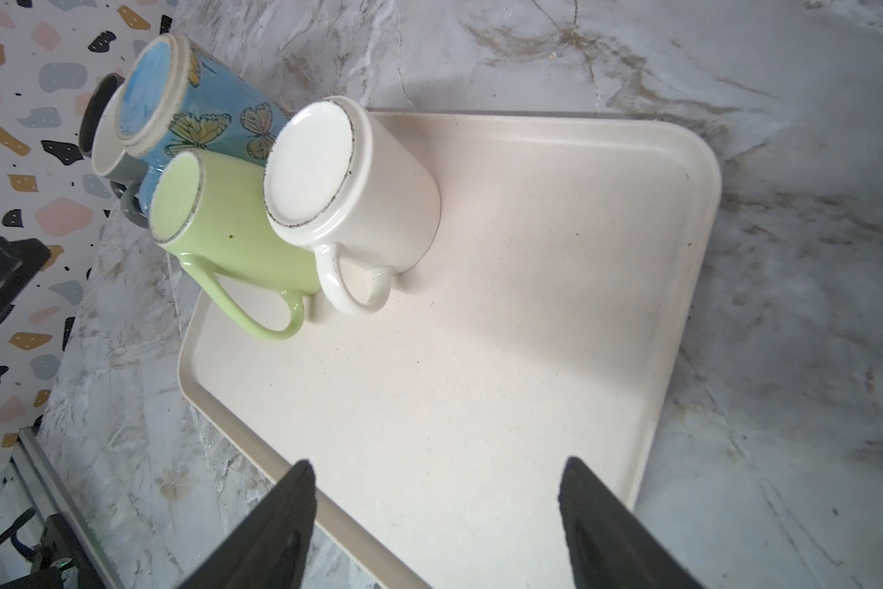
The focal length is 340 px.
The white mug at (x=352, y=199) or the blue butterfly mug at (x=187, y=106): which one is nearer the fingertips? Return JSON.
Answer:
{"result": "white mug"}
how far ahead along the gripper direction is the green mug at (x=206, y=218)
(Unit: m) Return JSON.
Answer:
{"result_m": 0.12}
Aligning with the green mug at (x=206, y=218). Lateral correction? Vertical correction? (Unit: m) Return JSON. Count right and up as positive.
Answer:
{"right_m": -0.13, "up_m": 0.03}
